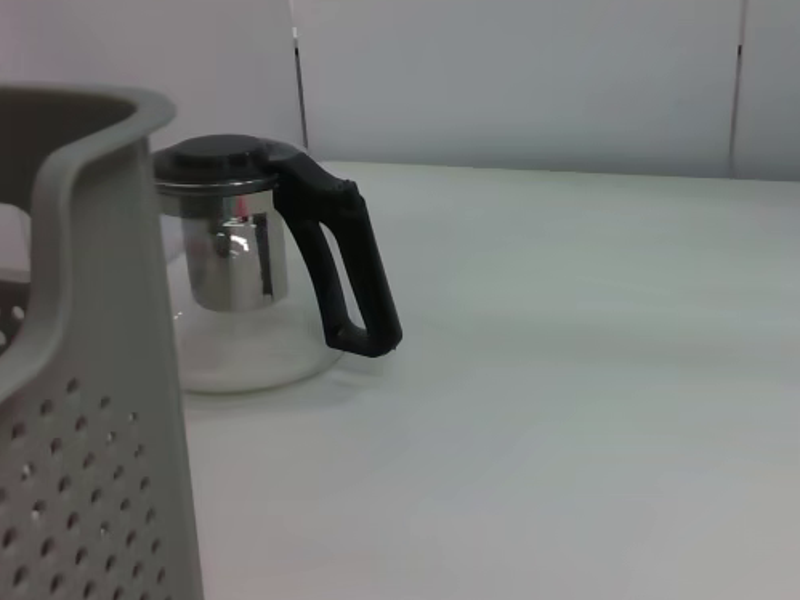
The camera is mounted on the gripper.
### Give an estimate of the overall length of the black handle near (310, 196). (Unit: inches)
4.3 in

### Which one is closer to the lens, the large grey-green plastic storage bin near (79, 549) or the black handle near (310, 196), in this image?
The large grey-green plastic storage bin

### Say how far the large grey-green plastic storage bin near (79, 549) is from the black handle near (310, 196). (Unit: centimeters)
25.8 cm

